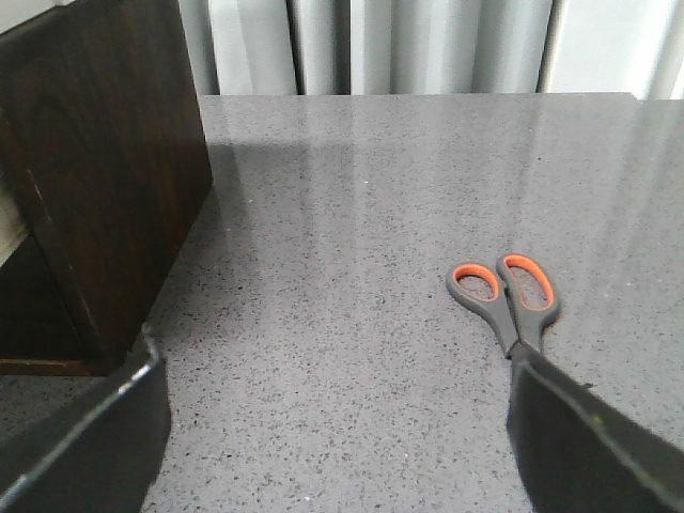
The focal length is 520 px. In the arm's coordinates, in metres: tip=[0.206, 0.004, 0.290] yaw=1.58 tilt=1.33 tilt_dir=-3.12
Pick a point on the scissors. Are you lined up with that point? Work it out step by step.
Scissors: at (516, 323)
Where the gripper would land, going straight down: below the picture
Offset right in the picture ≈ 0.106 m
Offset up in the picture ≈ 0.185 m
Picture right, in the arm's axes = (cos(yaw), sin(yaw)) = (cos(1.58), sin(1.58)) = (-0.009, 1.000)
Picture up, in the arm's axes = (-sin(yaw), cos(yaw)) = (-1.000, -0.009)
Move = offset right × picture right + offset up × picture up = 0.106 × (-0.009, 1.000) + 0.185 × (-1.000, -0.009) = (-0.186, 0.104) m
New position = tip + move = (0.206, 0.004) + (-0.186, 0.104) = (0.020, 0.108) m
Length of the move = √((-0.186)² + 0.104²) = 0.213 m
Lined up (within 0.02 m)? 0.213 ≥ 0.02, so no
